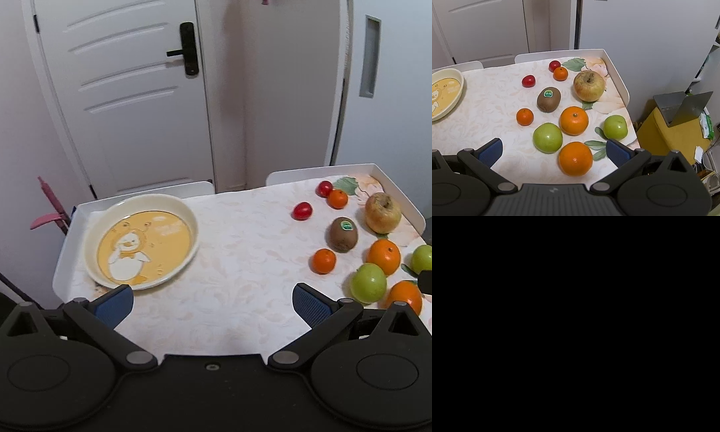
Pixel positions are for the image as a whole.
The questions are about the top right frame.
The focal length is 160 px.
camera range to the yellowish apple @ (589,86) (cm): 34
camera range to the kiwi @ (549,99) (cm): 35
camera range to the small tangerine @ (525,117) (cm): 33
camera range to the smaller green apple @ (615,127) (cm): 29
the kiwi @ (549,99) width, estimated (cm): 5
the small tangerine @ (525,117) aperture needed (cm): 4
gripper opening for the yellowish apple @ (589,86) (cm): 7
